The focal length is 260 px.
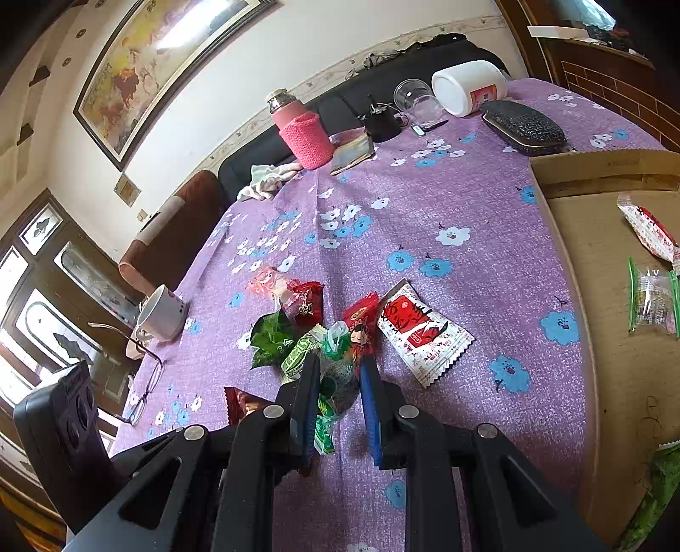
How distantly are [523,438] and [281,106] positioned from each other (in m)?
0.573

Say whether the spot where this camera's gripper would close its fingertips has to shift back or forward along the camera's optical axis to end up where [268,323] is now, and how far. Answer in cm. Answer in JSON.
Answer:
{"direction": "forward", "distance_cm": 7.0}

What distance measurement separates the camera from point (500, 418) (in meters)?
0.101

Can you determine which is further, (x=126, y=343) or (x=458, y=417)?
(x=126, y=343)

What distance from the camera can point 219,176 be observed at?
1534 millimetres

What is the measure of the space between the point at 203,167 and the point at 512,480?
2.184m

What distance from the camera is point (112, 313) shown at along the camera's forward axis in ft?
7.462

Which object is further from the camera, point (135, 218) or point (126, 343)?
point (126, 343)

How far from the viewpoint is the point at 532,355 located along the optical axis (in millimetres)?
109

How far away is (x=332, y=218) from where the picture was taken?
30.4 centimetres

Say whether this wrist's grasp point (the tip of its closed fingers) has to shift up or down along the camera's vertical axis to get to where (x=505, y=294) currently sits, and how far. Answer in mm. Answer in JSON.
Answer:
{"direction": "up", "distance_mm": 35}

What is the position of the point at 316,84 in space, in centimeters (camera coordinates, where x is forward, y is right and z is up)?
(120.0, -11.7, 125.8)

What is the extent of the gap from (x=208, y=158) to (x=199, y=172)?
0.128m

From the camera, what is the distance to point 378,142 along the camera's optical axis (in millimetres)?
415

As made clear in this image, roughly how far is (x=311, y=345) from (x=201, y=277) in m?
0.343

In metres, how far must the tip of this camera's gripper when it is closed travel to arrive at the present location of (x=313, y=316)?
0.086

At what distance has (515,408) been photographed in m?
0.099

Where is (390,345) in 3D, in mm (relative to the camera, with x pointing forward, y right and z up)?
(166, 36, -34)

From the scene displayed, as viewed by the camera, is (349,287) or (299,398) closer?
(299,398)

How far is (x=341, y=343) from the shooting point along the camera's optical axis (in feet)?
0.390

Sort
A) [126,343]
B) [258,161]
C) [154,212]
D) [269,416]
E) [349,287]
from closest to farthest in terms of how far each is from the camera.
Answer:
[269,416], [349,287], [258,161], [154,212], [126,343]

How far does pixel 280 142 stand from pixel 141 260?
1.027m

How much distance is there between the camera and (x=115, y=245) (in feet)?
7.594

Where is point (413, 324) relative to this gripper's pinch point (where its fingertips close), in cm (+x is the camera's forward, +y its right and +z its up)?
(2.7, 4.7, 1.7)

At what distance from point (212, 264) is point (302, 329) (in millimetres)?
331

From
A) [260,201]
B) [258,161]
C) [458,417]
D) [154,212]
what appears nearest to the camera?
[458,417]

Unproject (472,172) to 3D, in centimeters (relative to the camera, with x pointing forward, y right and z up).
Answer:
(22.2, 14.2, 12.6)
